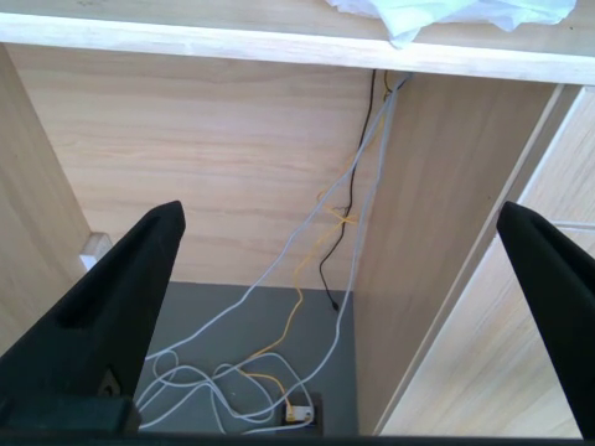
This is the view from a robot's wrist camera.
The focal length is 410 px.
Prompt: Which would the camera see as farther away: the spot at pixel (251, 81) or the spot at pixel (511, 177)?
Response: The spot at pixel (251, 81)

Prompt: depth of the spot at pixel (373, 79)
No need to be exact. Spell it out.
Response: Seventy-seven centimetres

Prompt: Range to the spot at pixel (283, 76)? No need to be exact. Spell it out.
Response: Seventy-nine centimetres

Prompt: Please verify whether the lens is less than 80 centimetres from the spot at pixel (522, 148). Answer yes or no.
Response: Yes

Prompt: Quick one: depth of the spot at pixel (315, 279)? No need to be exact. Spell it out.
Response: One hundred twenty-one centimetres

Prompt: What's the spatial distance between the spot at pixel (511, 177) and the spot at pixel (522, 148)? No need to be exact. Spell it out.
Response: Three centimetres

